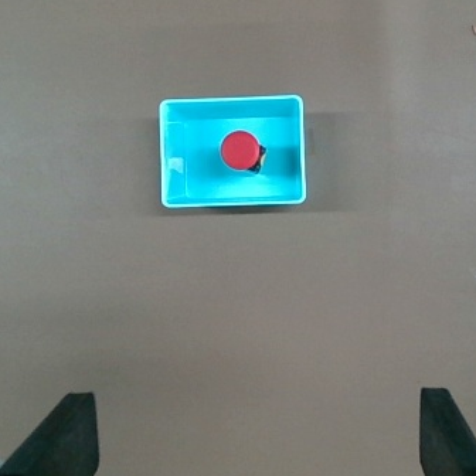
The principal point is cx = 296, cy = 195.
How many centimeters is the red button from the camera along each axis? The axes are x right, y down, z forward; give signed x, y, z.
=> [-5.2, -4.4, 53.7]
